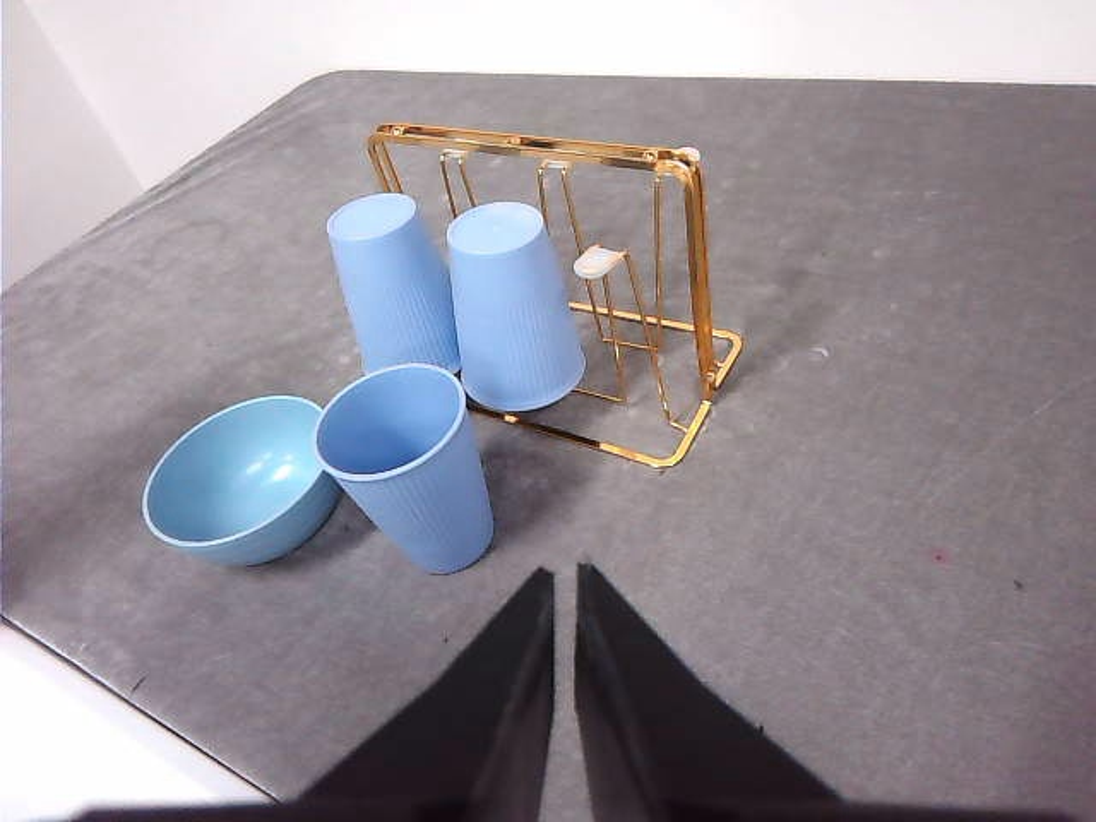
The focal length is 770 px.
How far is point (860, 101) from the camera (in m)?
0.73
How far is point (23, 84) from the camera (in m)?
1.36
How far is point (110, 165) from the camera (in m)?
1.51
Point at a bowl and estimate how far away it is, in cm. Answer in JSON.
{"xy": [232, 482], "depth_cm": 52.0}
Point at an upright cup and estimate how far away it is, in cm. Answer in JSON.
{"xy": [413, 468], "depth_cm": 37.2}
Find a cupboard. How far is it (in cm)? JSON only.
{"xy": [694, 257], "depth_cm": 42.8}
